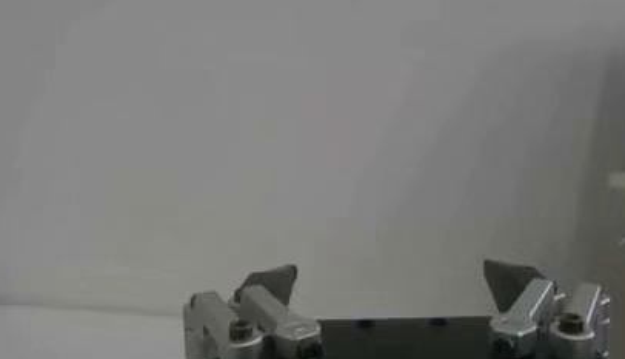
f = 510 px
I want the one farther from the camera, the spot at pixel column 20, row 50 or the spot at pixel column 410, row 184. Answer in a sentence.
Answer:
Depth comparison of the spot at pixel column 20, row 50 and the spot at pixel column 410, row 184: the farther is the spot at pixel column 410, row 184.
Let me check the distance from the spot at pixel column 20, row 50 to the spot at pixel column 544, row 231. Round it. Answer in a sentence.
Answer:
In the real scene, the spot at pixel column 20, row 50 and the spot at pixel column 544, row 231 are separated by 60cm, point to point.
How far would I have to move to get from the spot at pixel column 177, row 137 to the spot at pixel column 410, row 184 in a straight line? Round it. Answer in a sentence.
Answer:
The real-world distance between the spot at pixel column 177, row 137 and the spot at pixel column 410, row 184 is approximately 26cm.
Please determine how far apart the spot at pixel column 313, row 218 and the spot at pixel column 123, row 10 are. Round it. Answer in a sentence.
Answer:
The Euclidean distance from the spot at pixel column 313, row 218 to the spot at pixel column 123, row 10 measures 28cm.
Camera-to-spot at pixel column 544, row 231 range? Round it. Answer in a sentence.
Answer:
The spot at pixel column 544, row 231 sits 62cm from the camera.
What's the camera depth reading for the spot at pixel column 313, row 218? Round it. Answer in a sentence.
Answer:
The image puts the spot at pixel column 313, row 218 at a depth of 56cm.
Please report the distance between the lens and the spot at pixel column 123, row 10. Round it. Answer in a sentence.
Answer:
The camera is separated from the spot at pixel column 123, row 10 by 51cm.
What depth does the camera see the spot at pixel column 177, row 137 at? Round it. Answer in a sentence.
Answer:
From the lens, the spot at pixel column 177, row 137 is about 53cm away.
